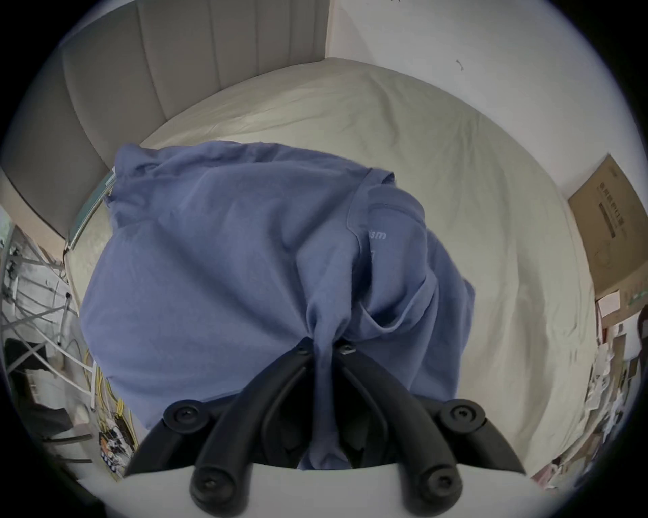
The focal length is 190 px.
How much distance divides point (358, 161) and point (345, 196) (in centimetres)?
6.4

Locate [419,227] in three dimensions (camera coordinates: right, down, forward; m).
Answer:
(0.056, -0.019, 0.104)

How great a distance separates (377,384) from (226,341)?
9.7cm

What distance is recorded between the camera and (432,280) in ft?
0.378

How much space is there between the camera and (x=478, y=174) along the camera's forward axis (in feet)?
0.714

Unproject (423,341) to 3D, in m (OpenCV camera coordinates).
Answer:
(0.069, 0.056, 0.115)

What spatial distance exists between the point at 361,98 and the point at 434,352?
1.329 ft

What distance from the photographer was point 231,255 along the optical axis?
12.9 cm

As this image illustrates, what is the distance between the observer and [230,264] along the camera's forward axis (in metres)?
0.127

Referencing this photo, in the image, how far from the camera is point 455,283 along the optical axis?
130 mm

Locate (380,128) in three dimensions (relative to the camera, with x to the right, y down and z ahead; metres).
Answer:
(0.080, -0.187, 0.225)

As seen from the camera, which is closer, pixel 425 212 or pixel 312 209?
pixel 312 209

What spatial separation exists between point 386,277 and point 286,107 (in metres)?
0.301

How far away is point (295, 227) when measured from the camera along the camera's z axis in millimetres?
139

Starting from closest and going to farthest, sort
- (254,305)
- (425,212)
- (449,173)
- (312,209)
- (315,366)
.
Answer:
(315,366) < (254,305) < (312,209) < (425,212) < (449,173)

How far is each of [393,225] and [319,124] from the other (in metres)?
0.200

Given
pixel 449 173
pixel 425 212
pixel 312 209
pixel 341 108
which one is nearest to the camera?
pixel 312 209

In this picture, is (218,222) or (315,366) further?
(218,222)

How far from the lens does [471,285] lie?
0.453 ft

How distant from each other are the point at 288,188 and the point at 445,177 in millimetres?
193

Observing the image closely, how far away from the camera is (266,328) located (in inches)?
4.55

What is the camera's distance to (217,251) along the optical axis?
5.11 inches

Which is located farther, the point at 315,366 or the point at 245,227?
the point at 245,227
